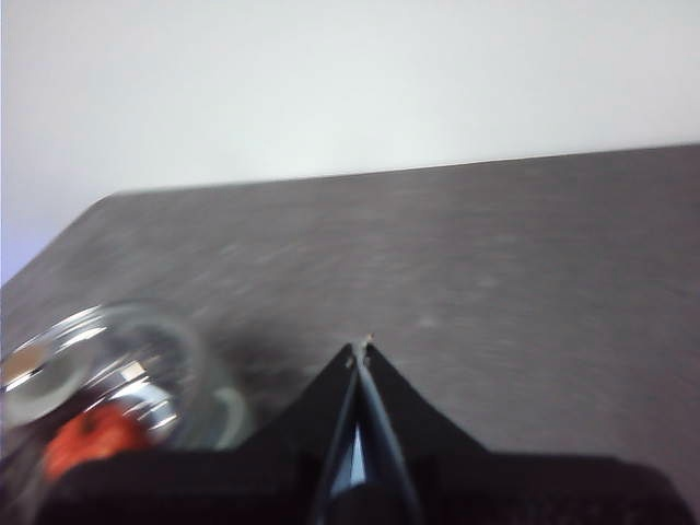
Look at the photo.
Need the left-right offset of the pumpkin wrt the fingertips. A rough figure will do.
22 cm to the left
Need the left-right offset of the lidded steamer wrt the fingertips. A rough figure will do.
25 cm to the left
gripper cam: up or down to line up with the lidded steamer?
down
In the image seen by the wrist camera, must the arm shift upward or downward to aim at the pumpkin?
down
